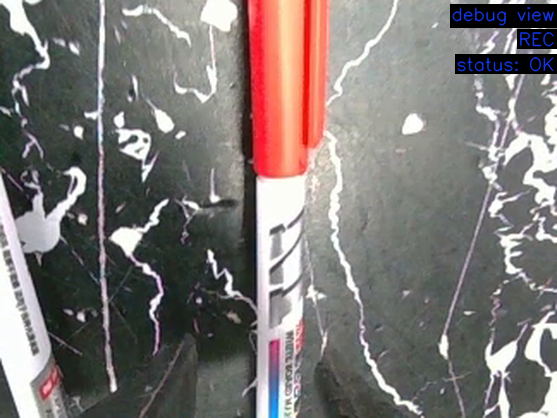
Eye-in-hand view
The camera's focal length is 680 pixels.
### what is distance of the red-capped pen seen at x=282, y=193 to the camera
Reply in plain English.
Looks like 0.137 meters.

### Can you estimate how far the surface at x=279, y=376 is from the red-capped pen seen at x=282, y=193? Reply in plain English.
They're about 0.043 meters apart.

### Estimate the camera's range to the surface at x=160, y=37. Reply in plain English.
The surface at x=160, y=37 sits about 0.130 meters away.

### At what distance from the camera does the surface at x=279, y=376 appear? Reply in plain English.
It's roughly 0.152 meters from the lens.

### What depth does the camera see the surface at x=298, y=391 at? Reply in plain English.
That's 0.158 meters.

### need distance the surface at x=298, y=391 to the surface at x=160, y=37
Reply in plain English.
About 0.085 meters.

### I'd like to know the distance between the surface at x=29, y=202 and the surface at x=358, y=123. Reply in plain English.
That's roughly 0.070 meters.

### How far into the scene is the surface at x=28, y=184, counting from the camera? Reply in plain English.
It's roughly 0.132 meters from the lens.

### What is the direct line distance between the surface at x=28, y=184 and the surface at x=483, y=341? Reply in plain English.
0.120 meters

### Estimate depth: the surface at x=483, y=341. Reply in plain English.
Estimated at 0.178 meters.

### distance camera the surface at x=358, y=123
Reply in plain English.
The surface at x=358, y=123 sits about 0.147 meters away.

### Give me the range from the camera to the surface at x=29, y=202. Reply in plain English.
Roughly 0.133 meters.

